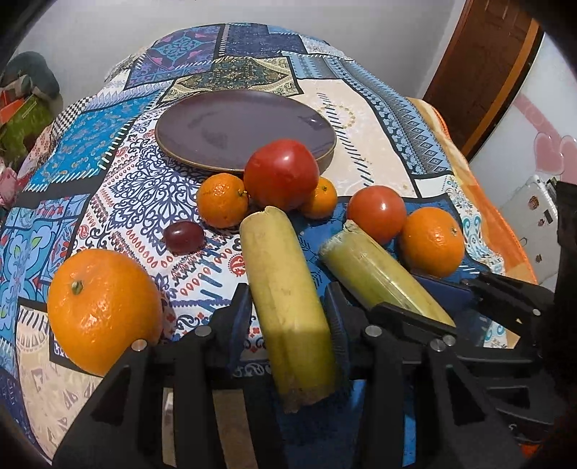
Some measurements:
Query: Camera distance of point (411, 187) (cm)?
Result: 22.1 cm or so.
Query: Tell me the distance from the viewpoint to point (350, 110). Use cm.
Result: About 27.5 cm.
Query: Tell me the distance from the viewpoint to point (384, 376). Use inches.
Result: 2.1 in.
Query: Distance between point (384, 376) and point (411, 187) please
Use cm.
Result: Just about 22.1 cm.
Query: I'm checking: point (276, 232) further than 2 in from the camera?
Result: Yes.
